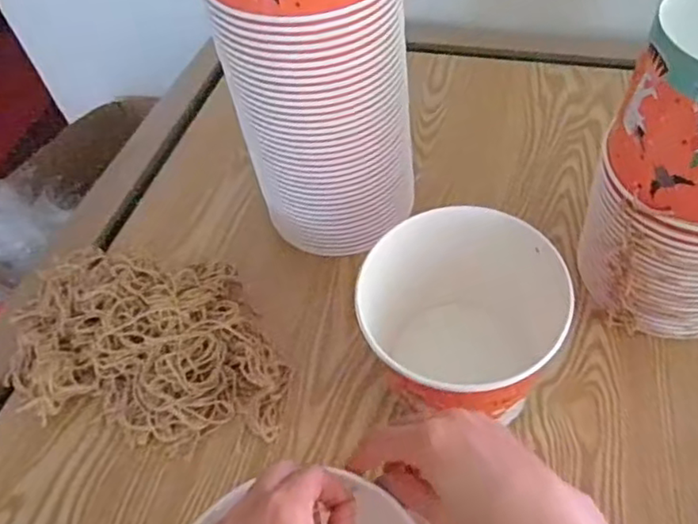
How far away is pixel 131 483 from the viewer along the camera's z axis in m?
0.556

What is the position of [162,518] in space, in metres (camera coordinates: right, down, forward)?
(-0.140, 0.195, 0.541)

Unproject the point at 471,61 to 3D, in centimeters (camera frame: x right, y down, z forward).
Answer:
(17.1, -27.9, 82.2)

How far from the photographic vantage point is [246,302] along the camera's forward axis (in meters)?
0.650

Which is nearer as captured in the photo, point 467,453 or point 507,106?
point 467,453

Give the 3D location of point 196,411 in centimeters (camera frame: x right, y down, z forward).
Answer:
(-12.3, 12.1, 56.5)

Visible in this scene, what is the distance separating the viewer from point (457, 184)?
0.708 m

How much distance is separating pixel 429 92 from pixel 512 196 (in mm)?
203

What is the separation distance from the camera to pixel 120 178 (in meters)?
0.781

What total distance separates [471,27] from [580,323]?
0.449 meters

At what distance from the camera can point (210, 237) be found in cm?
70.8

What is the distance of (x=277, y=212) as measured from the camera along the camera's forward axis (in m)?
0.652

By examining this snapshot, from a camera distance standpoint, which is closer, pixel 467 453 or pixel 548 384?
pixel 467 453

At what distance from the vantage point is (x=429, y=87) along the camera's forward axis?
805 millimetres

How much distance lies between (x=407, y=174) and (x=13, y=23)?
0.862 meters

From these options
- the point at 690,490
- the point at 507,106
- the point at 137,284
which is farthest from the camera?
the point at 507,106

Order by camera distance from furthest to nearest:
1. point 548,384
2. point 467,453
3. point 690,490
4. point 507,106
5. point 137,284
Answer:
point 507,106 > point 137,284 > point 548,384 > point 690,490 > point 467,453

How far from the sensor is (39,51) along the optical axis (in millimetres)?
1167

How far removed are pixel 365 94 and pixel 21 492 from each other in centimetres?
42.2

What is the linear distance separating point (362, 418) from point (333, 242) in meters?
0.181

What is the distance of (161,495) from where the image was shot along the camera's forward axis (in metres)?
0.549

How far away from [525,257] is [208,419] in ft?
0.983

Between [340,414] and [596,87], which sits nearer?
[340,414]
